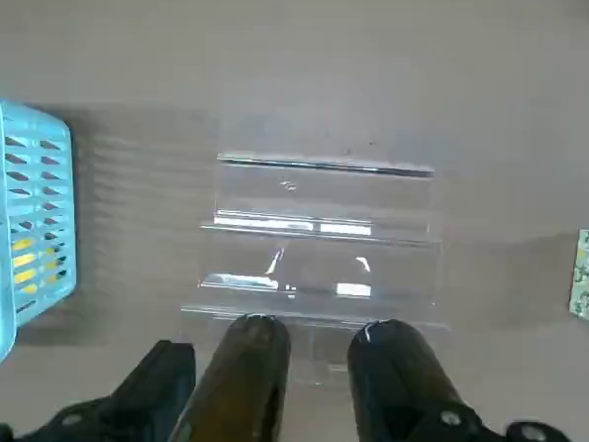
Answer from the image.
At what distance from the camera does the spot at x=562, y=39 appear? 49.0 cm
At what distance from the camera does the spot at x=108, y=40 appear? 51.9 cm
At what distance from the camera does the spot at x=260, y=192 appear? 53.4 cm
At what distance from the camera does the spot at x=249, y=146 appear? 52.7 cm
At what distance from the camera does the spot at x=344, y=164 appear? 52.3 cm
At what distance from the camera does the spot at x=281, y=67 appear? 51.2 cm
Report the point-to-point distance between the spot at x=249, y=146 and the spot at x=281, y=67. 11.1 cm
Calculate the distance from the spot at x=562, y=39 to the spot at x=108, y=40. 59.8 cm
